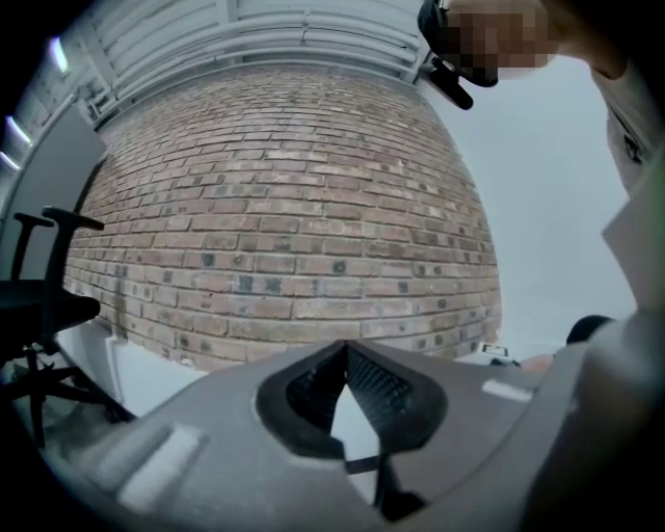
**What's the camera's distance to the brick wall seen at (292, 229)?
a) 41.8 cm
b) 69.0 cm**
a

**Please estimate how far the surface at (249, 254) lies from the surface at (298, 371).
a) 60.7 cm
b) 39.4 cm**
b

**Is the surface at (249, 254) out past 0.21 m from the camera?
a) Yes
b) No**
a

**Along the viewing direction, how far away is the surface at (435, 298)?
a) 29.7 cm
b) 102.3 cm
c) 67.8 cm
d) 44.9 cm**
d

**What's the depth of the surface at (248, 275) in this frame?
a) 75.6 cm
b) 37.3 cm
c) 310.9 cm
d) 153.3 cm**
b

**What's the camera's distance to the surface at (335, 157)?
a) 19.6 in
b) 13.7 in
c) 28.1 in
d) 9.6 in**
a

